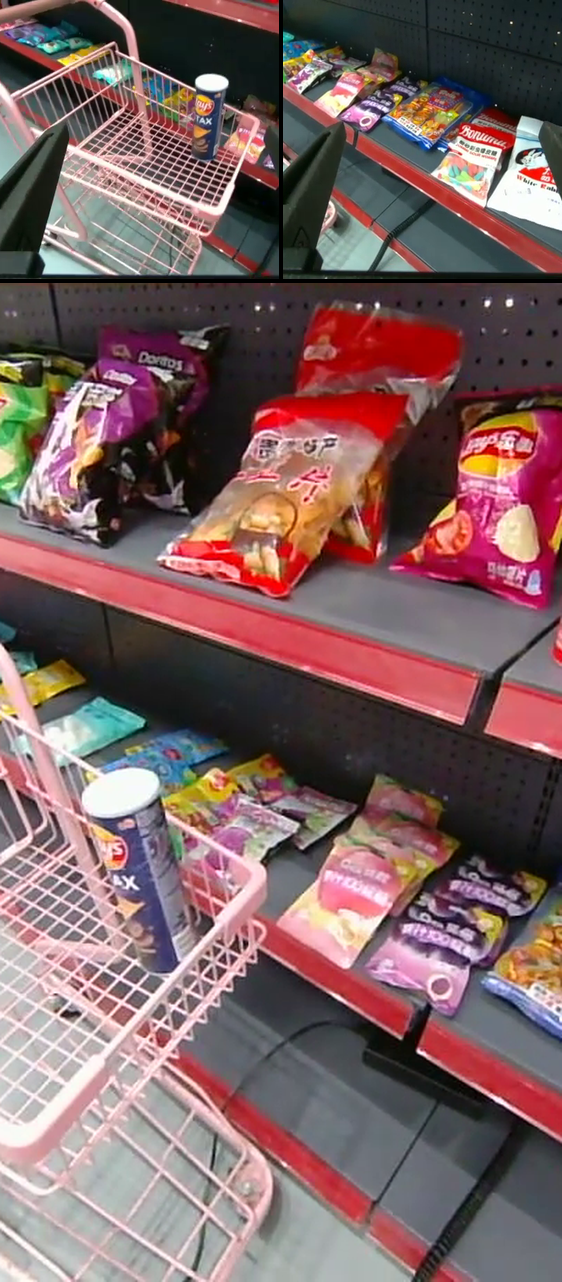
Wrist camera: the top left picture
<question>Is the can @ (208,116) more than 1in in width?</question>
<answer>Yes.</answer>
<question>Tell me how long the can @ (208,116) is, end to end.</question>
<answer>8.4in.</answer>
<question>What depth would a depth sensor at the camera report for the can @ (208,116)?</question>
<answer>21.6in.</answer>
